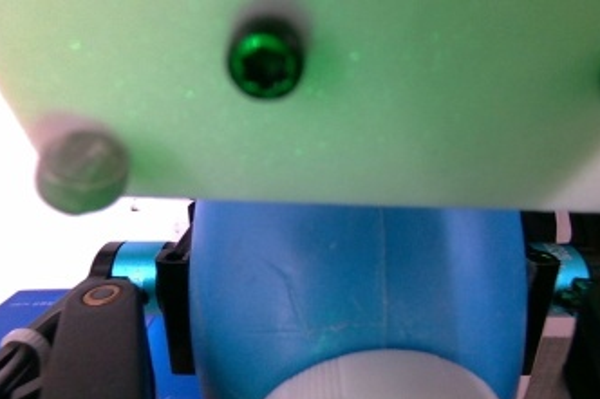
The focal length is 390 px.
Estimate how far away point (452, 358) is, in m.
0.06
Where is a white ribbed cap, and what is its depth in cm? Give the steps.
Location: (375, 392)
Edges: (273, 391), (490, 391)
Size in the image = 490 − 273 = 217 px
True size ≈ 3.3 cm
Depth = focal length × true size ÷ size in the image = 390 × 3.3 ÷ 217 = 5.9 cm
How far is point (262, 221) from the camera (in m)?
0.06
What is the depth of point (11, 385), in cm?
6.4
